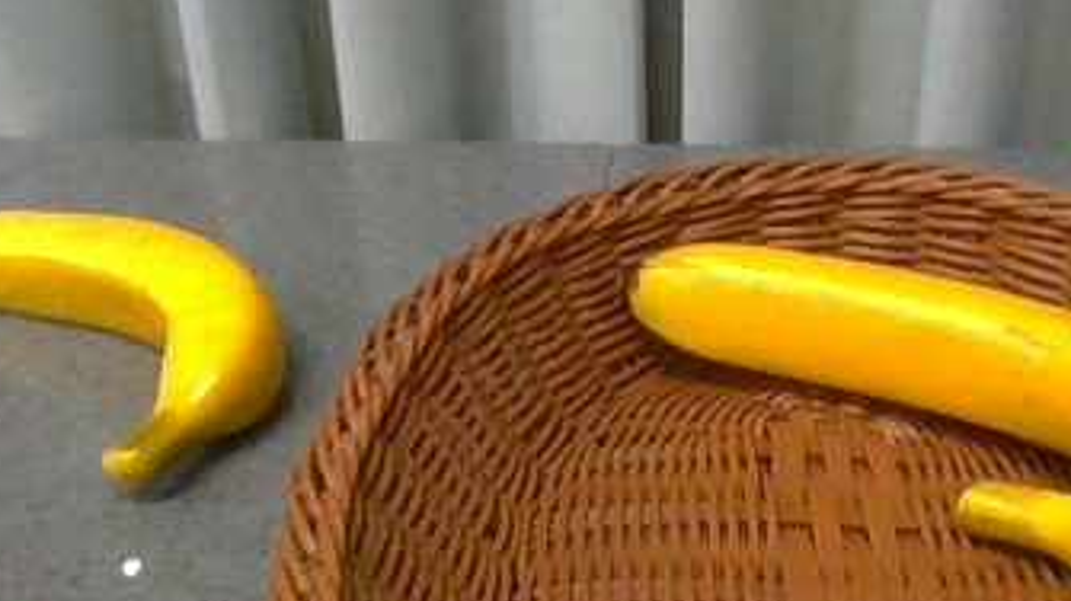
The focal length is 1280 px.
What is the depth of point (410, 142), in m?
0.652
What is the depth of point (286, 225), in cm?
56.4
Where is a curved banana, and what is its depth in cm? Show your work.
Pixel: (1031, 369)
Edges: (927, 407), (964, 281)
Size in pixels = sqrt((964 - 927)**2 + (407 - 281)**2) = 131 px
True size ~ 3.9 cm
Depth = focal length * true size / size in pixels = 1280 * 3.9 / 131 = 38.1 cm
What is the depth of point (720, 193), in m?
0.423
